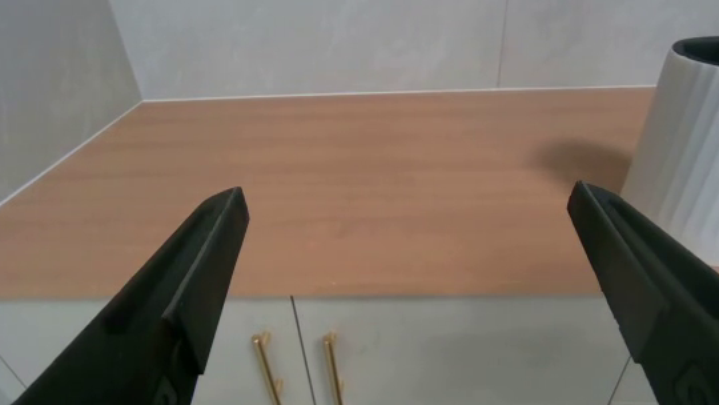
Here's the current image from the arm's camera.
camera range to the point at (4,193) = 0.633 meters
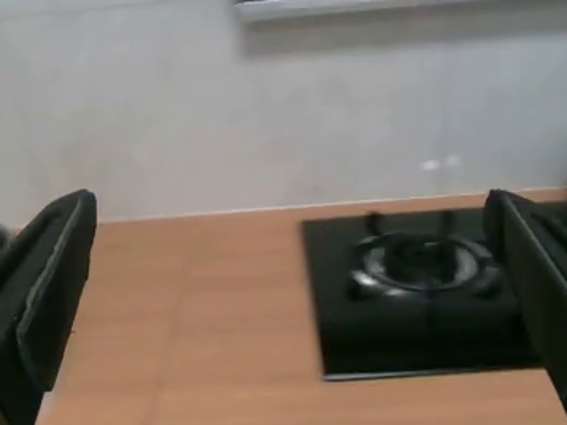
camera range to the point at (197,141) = 0.972 meters
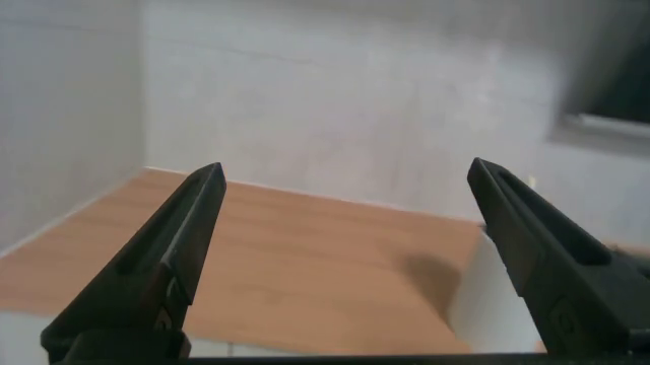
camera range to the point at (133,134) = 0.914 meters
